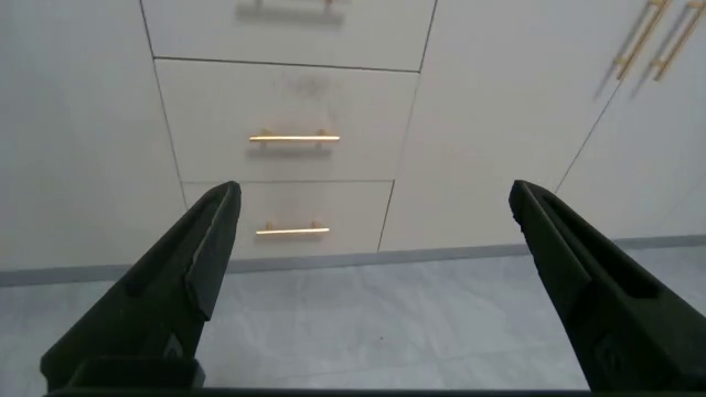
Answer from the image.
Checking: how far is the spot at (151,171) from my camera right now, in cm? Just the number.
=> 62.6
What's the z-distance of the spot at (346,93) from the camera, in cm? Just the number.
=> 60.9
How much extra depth does the spot at (632,128) have over the spot at (271,79), in cm? Just the number.
=> 22.5
What's the z-distance of the spot at (557,39) from the camera, in cm? Just the number.
=> 61.1
